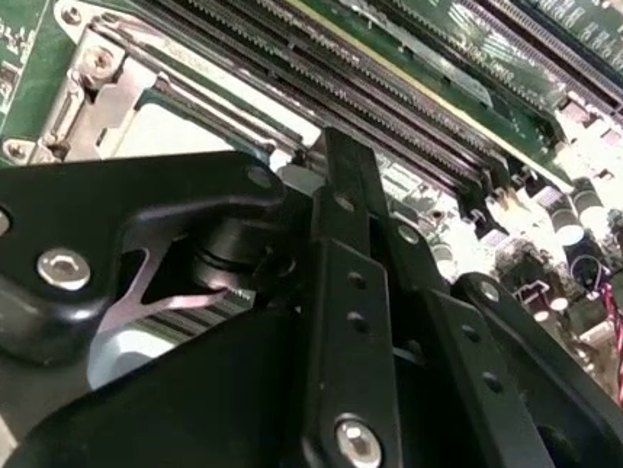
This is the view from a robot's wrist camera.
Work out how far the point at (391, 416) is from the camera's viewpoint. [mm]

70 mm

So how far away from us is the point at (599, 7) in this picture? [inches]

5.6 in

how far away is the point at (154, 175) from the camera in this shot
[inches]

3.8 in

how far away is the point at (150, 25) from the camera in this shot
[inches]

6.0 in

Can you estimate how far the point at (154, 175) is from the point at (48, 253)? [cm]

2.8 cm

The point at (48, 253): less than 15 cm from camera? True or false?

true

